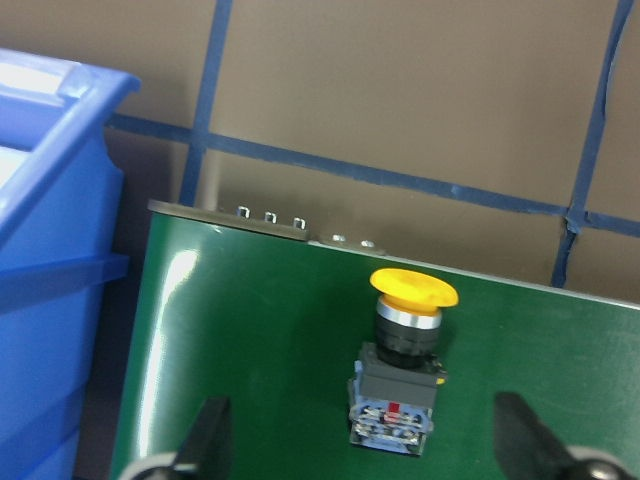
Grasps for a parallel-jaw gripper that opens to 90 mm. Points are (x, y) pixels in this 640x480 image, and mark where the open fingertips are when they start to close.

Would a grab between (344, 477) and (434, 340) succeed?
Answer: No

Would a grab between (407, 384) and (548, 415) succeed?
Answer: No

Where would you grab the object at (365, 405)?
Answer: [[335, 353], [460, 379]]

